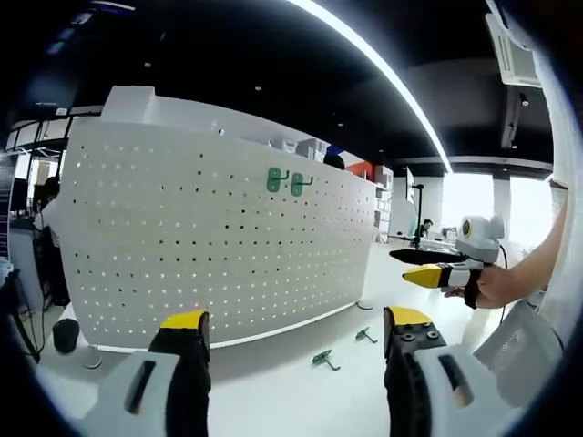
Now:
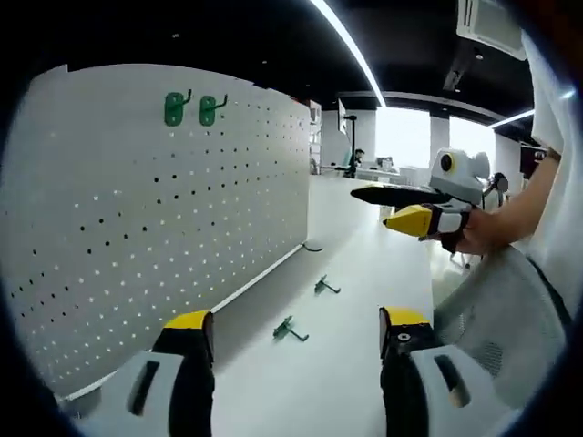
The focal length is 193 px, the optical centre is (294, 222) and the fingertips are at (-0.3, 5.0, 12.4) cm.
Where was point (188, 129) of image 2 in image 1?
[281, 196]
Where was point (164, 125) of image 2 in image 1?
[266, 190]
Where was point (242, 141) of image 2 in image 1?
[320, 211]
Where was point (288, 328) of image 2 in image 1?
[326, 358]
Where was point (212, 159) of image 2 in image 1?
[296, 221]
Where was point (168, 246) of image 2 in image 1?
[242, 276]
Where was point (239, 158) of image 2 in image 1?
[315, 223]
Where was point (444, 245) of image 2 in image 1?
[466, 302]
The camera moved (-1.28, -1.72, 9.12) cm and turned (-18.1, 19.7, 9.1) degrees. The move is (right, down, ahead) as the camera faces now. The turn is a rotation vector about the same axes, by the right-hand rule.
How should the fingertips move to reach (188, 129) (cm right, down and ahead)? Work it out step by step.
Match in image 1: (281, 196)
Lens distortion: too large to triangulate
Estimated depth ≈ 19.3 cm
Right of the camera ≈ -13.2 cm
Down from the camera ≈ -11.5 cm
Offset = (right, down, depth) - fingertips = (-13.2, -11.5, 19.3) - (-0.3, 5.0, 12.4) = (-12.9, -16.5, 6.9) cm
Would closing now pinch that exact spot? no
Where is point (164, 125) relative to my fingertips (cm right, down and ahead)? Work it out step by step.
Match in image 1: (266, 190)
Lens distortion: too large to triangulate
Estimated depth ≈ 16.4 cm
Right of the camera ≈ -15.0 cm
Down from the camera ≈ -11.2 cm
Offset = (right, down, depth) - fingertips = (-15.0, -11.2, 16.4) - (-0.3, 5.0, 12.4) = (-14.7, -16.2, 4.0) cm
Would closing now pinch that exact spot? no
